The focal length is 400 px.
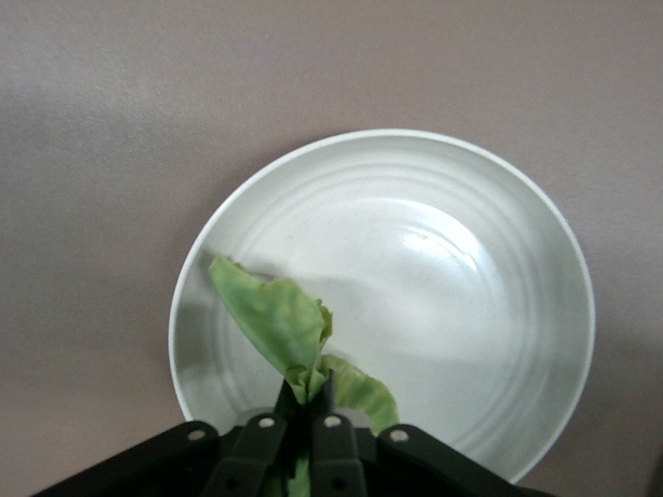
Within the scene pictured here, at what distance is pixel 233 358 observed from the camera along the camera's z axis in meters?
0.196

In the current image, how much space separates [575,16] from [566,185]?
0.079m

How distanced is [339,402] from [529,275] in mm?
111

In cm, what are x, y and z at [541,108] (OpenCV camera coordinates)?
(10.1, -7.1, 19.5)

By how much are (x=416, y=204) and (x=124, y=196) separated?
140 mm

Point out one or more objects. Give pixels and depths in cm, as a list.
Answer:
- pale plate (445, 280): 20.0 cm
- green lettuce leaf (278, 330): 15.0 cm

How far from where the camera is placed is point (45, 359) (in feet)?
0.667

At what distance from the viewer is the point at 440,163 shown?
178 millimetres

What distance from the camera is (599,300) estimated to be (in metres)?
0.215

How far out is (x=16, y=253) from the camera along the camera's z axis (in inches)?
7.59

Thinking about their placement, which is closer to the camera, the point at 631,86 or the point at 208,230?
the point at 208,230

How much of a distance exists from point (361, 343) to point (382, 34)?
0.148 metres

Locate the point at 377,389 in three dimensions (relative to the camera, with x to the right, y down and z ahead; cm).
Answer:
(1.8, 5.8, 17.1)

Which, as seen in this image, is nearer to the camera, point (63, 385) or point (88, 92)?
point (88, 92)

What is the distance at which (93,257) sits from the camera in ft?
0.642

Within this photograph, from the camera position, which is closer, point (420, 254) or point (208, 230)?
point (208, 230)

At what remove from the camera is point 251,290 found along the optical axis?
0.152 meters

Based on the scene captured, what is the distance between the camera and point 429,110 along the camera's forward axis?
0.192 metres
